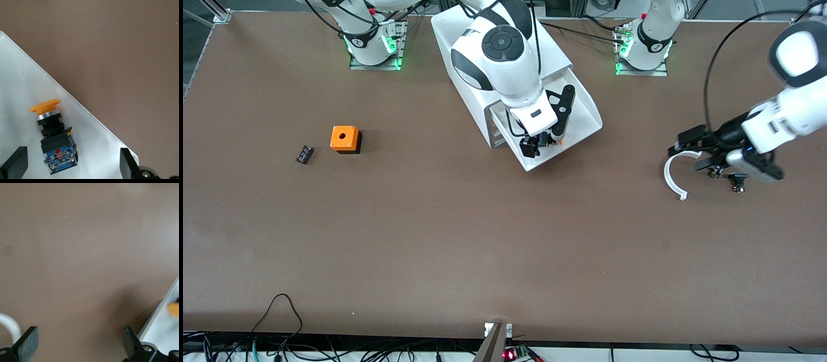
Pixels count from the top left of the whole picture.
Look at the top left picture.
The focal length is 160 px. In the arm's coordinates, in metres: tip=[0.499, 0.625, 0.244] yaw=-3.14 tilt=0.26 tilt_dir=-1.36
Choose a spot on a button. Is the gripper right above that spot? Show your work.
Button: pixel (53, 136)
Spot straight below the gripper: (79, 144)
Error right in the picture ≈ -0.028 m
Error up in the picture ≈ 0.013 m
Picture right, in the arm's axes = (cos(yaw), sin(yaw)) = (cos(-3.14), sin(-3.14)) = (-1.000, -0.002)
Picture up, in the arm's axes = (-sin(yaw), cos(yaw)) = (0.002, -1.000)
Move = error right × picture right + error up × picture up = -0.028 × (-1.000, -0.002) + 0.013 × (0.002, -1.000) = (0.028, -0.013) m
Target = tip + move = (0.499, 0.625) + (0.028, -0.013) = (0.527, 0.612) m
Length of the move = √(0.028² + (-0.013)²) = 0.031 m
Lined up (within 0.02 m)? 0.031 ≥ 0.02, so no
